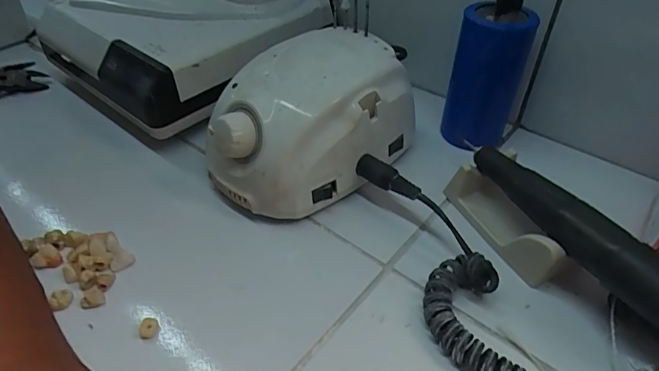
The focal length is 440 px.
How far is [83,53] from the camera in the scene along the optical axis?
0.332m

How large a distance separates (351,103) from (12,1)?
0.369m

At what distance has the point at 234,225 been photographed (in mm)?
308

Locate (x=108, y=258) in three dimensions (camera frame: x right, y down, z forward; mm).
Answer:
(-134, 44, 268)

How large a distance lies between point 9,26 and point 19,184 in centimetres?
16.3

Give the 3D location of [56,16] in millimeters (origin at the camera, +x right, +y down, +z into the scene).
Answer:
(-219, -136, 355)

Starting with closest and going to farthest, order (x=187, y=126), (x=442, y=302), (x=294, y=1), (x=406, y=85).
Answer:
(x=442, y=302) → (x=406, y=85) → (x=187, y=126) → (x=294, y=1)

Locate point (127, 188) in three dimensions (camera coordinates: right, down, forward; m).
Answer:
(-0.168, 0.002, 0.367)

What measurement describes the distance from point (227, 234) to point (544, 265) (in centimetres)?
20.4

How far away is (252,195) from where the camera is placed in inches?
11.09

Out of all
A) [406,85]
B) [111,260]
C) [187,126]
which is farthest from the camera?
[187,126]

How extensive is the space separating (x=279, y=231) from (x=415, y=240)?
0.294 ft

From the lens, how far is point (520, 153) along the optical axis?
1.194 ft

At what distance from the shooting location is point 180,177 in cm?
33.0

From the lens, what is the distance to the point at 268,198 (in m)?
0.279

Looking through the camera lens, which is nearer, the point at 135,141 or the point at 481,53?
the point at 481,53

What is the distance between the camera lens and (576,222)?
23.6 centimetres

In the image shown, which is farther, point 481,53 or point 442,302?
point 481,53

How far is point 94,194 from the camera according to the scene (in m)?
0.390

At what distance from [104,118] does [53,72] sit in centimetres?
8.8

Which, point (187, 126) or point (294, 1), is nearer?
point (187, 126)

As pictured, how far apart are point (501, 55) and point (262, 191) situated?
0.191m

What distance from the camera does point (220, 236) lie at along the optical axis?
1.050 ft
